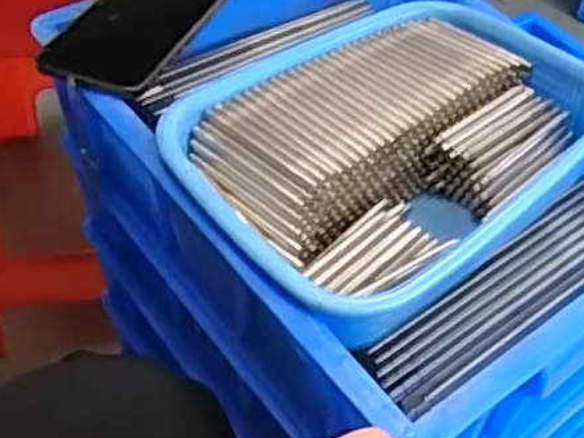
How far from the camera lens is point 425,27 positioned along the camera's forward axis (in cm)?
58.1

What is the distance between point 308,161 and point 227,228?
71 mm

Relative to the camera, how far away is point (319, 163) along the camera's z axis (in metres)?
0.473

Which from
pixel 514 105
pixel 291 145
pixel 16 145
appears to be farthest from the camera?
pixel 16 145

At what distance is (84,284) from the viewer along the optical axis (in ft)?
2.889

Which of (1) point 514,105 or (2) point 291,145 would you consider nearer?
(2) point 291,145

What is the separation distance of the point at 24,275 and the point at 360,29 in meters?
0.488

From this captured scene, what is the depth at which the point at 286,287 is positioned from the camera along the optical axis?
0.402 metres

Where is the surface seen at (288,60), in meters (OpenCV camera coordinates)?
(-0.002, -0.112, 0.545)

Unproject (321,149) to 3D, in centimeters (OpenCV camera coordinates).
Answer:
(1.9, -4.4, 48.3)

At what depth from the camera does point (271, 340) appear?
1.699 feet

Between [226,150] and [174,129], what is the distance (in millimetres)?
33

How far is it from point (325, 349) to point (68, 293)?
0.565 meters

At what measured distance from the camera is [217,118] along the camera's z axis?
0.493 metres

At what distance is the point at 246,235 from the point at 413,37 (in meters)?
0.237

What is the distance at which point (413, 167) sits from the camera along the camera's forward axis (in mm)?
530

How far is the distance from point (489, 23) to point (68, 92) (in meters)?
0.310

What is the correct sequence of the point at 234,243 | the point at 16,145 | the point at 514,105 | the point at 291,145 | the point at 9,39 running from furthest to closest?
the point at 16,145 → the point at 9,39 → the point at 514,105 → the point at 291,145 → the point at 234,243

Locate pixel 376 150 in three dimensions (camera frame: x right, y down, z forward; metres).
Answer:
(0.054, -0.044, 0.489)

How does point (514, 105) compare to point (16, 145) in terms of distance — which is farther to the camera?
point (16, 145)

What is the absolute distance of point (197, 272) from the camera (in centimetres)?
53.8

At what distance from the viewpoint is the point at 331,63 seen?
0.544 metres
